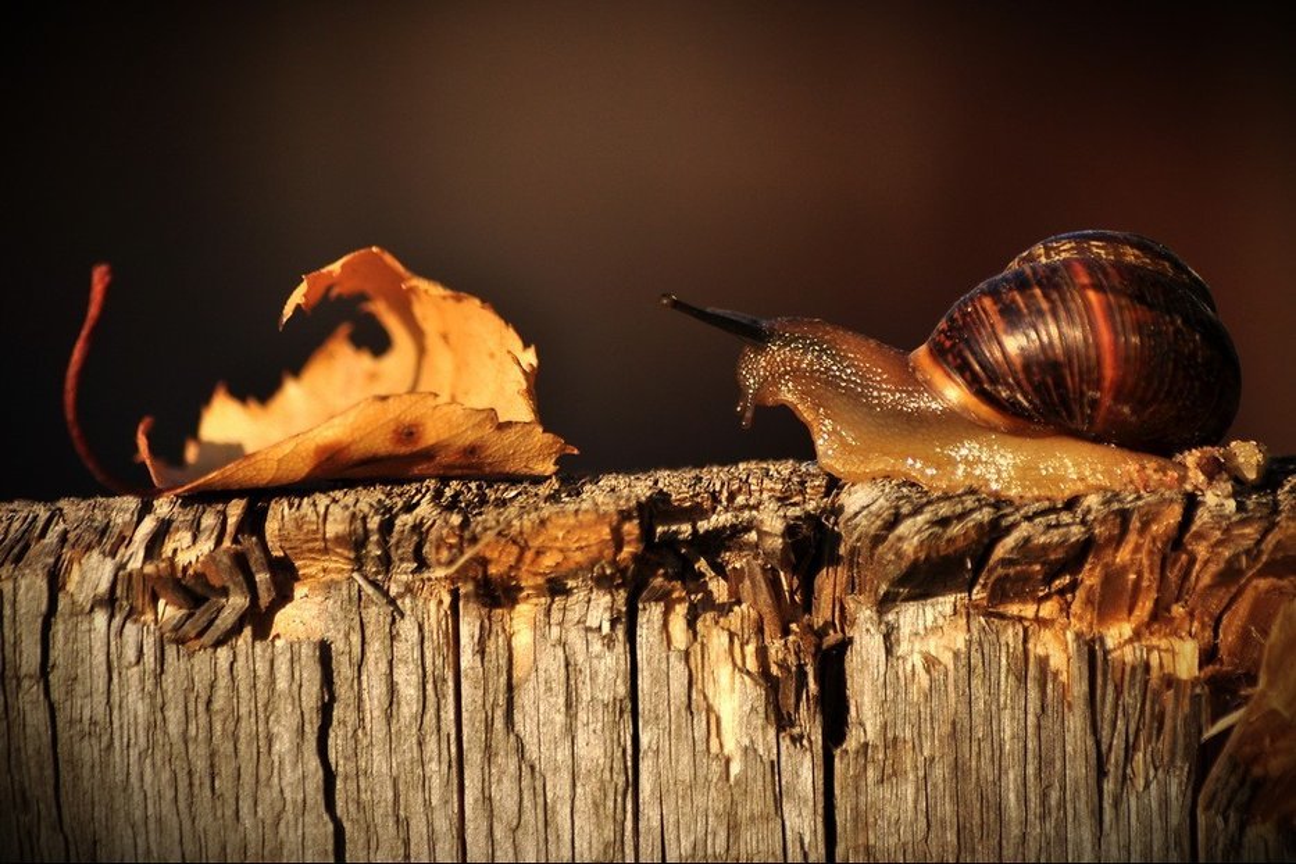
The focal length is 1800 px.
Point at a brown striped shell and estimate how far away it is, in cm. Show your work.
Location: (1092, 347)
Endpoints: (934, 334), (1236, 361)
Size in the image = √((1236 − 934)² + (361 − 334)²) = 303 px
Real size ≈ 2.2 cm
Distance from the camera = focal length × real size / size in the image = 1800 × 2.2 / 303 = 13.1 cm
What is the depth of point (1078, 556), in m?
0.112
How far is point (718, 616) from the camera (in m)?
0.112
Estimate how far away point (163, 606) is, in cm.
11.2
